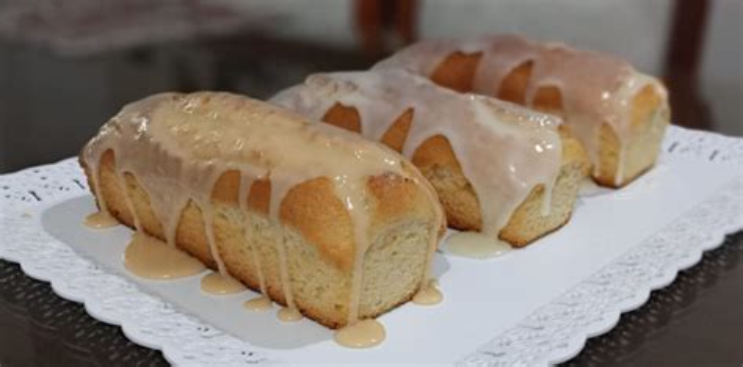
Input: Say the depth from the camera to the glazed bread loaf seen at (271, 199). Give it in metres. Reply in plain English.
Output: In this image, the depth of the glazed bread loaf seen at (271, 199) is roughly 0.723m.
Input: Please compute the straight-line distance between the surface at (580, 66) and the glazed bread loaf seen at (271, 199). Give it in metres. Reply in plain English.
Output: The real-world distance between the surface at (580, 66) and the glazed bread loaf seen at (271, 199) is approximately 0.255m.
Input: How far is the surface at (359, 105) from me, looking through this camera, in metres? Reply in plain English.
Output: Seen from the camera, the surface at (359, 105) lies at a depth of 0.858m.
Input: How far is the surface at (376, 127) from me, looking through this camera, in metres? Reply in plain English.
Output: The camera is separated from the surface at (376, 127) by 0.847m.
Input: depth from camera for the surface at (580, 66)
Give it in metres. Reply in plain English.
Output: The camera sees the surface at (580, 66) at a depth of 0.908m.
